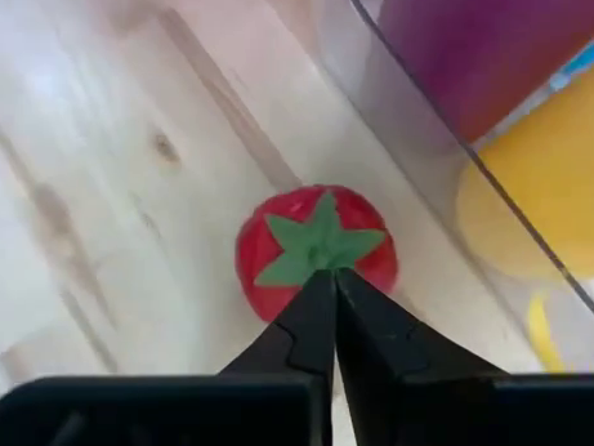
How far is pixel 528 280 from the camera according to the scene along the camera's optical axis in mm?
205

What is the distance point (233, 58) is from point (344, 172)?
0.087 m

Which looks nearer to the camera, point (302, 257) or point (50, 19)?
point (302, 257)

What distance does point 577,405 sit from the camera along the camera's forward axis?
0.111 ft

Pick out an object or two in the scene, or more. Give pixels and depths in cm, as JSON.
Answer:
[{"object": "green calyx", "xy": [316, 250], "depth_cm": 15.2}]

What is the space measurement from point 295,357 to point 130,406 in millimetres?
32

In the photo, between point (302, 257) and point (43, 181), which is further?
point (43, 181)

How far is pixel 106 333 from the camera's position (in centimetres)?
20.8

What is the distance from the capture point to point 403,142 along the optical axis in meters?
0.216

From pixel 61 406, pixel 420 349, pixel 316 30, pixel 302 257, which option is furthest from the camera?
pixel 316 30

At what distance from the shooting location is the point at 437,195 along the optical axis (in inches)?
8.35

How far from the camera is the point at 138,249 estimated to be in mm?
213

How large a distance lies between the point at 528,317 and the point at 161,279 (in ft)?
0.599

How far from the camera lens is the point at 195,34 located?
229 millimetres

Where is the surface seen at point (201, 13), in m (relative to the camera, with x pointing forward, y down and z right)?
(0.231, -0.116, -0.053)

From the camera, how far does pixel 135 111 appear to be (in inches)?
8.82

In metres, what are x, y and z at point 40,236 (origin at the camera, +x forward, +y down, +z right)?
(0.216, 0.007, -0.132)

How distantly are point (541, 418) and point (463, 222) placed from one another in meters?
0.187
